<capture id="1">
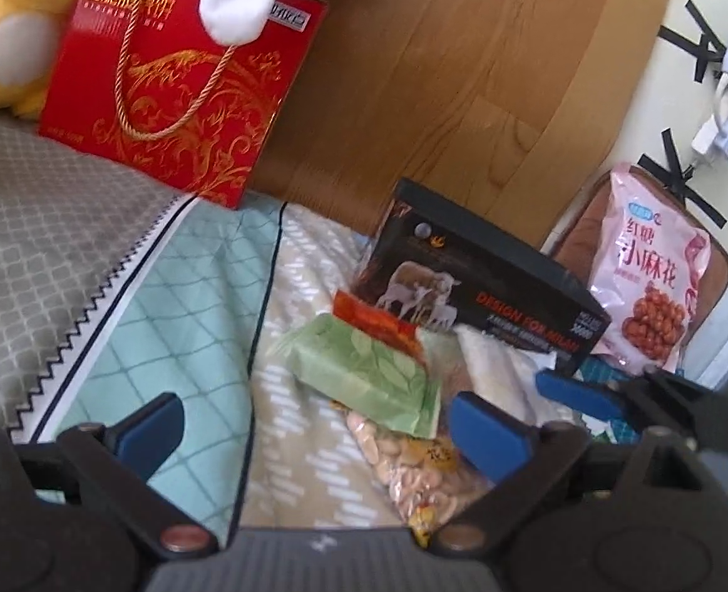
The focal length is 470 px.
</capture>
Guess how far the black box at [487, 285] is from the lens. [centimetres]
34.2 cm
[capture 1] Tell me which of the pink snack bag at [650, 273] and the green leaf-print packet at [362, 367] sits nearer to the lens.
the green leaf-print packet
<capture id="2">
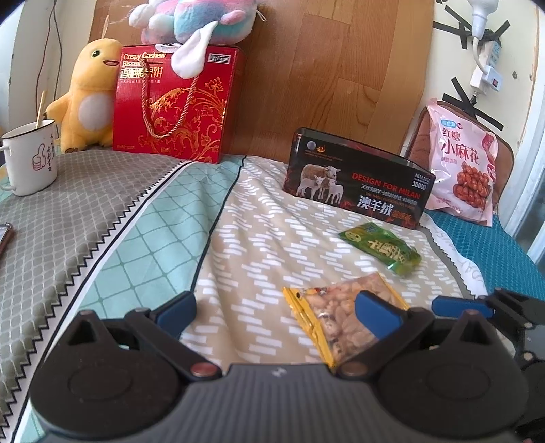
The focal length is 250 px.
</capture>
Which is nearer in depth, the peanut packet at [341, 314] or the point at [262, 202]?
the peanut packet at [341, 314]
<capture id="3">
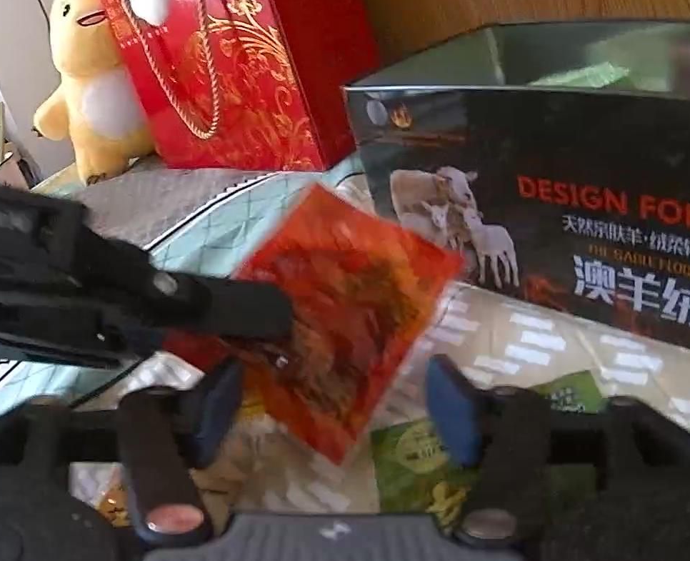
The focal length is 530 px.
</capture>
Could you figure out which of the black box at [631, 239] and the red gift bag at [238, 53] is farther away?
the red gift bag
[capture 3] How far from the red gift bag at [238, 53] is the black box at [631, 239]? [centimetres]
29.8 cm
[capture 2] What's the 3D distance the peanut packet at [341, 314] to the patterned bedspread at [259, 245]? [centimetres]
10.0 cm
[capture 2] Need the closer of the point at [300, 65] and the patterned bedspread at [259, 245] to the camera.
the patterned bedspread at [259, 245]
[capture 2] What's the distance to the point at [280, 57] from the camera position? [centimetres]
39.0 cm
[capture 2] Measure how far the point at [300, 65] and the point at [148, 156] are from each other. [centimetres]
31.7 cm
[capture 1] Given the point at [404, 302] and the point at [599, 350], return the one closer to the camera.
the point at [404, 302]
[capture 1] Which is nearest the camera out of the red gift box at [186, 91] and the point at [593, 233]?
the red gift box at [186, 91]
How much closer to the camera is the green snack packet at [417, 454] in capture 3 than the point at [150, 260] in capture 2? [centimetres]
2.3 cm
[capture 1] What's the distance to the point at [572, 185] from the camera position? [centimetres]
51.7 cm
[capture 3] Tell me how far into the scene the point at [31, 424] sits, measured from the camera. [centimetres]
7.5 cm
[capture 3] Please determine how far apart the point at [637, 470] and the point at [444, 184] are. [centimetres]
14.4 cm
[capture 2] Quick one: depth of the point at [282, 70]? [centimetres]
40.5 cm
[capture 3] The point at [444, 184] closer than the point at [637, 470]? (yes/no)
no
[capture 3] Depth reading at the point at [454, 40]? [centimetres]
24.7 cm
